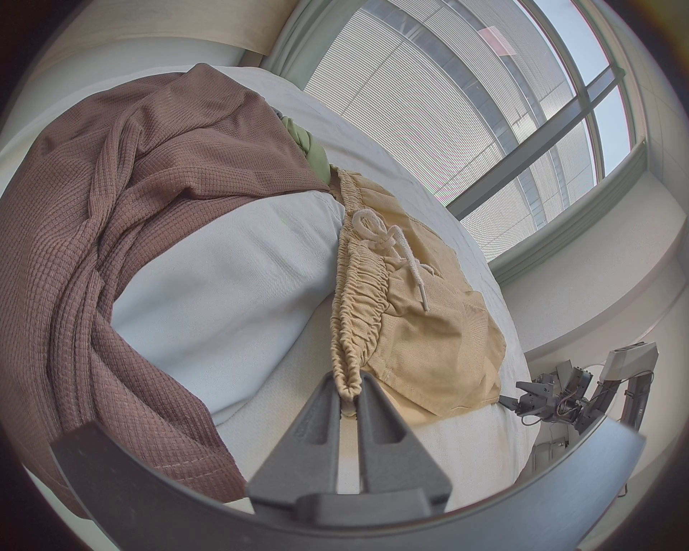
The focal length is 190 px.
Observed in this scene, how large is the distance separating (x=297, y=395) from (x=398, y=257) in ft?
0.42

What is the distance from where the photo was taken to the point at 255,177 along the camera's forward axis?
0.12 meters

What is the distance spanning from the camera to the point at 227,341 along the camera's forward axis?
86 mm

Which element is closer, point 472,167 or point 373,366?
point 373,366

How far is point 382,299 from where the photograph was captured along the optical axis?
0.373ft

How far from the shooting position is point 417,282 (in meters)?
0.13

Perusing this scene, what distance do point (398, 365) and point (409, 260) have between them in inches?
3.05

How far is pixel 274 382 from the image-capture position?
0.353 feet

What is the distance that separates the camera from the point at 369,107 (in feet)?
2.78

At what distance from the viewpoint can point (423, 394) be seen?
11.8cm

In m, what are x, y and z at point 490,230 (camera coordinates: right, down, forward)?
(1.259, -0.395, 1.338)

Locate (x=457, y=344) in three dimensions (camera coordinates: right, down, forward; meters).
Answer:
(0.088, 0.053, 0.127)

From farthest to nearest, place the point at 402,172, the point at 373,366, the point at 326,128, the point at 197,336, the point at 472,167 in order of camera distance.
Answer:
the point at 472,167, the point at 402,172, the point at 326,128, the point at 373,366, the point at 197,336

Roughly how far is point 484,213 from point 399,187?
1.20 m

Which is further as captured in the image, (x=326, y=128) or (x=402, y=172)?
(x=402, y=172)

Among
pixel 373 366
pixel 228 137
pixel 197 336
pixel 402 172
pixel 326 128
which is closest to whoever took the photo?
pixel 197 336

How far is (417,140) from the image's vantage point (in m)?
0.98

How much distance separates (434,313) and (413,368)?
1.58 inches

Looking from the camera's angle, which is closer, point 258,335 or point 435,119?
point 258,335

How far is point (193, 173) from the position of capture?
74 mm

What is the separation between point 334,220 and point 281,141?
121 millimetres

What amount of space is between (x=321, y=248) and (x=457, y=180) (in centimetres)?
149.9

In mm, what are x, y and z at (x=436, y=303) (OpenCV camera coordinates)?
(67, 20, 127)
